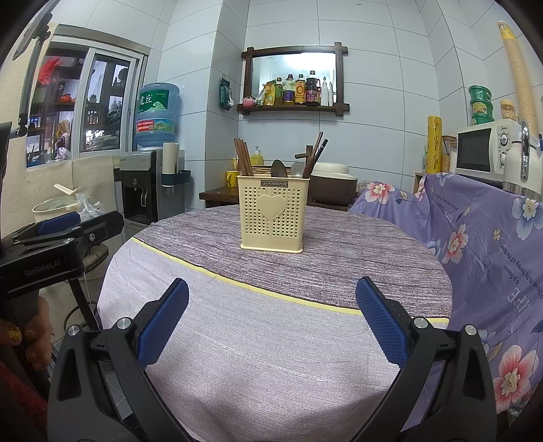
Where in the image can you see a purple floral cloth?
(491, 245)

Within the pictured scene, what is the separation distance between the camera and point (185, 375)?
147 millimetres

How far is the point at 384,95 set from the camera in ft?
3.495

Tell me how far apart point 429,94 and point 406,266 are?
1390 mm

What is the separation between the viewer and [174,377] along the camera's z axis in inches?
5.57

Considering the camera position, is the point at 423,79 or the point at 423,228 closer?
the point at 423,228

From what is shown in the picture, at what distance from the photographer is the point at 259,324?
9.17 inches

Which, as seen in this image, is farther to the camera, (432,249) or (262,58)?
(262,58)

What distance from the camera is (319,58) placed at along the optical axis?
1114 millimetres

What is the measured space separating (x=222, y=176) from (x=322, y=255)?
1.073 meters

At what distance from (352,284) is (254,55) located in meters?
1.629

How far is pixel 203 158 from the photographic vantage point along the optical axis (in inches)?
44.75

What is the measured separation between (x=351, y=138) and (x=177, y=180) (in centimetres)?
108.9

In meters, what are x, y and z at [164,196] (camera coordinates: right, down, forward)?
(-0.601, -0.129, 1.050)

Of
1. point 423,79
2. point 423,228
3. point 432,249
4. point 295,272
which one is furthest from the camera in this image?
point 423,79

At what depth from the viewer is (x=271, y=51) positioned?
115.5cm

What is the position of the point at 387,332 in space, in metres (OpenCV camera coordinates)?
(0.049, 0.048, 0.070)

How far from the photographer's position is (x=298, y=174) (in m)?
0.439
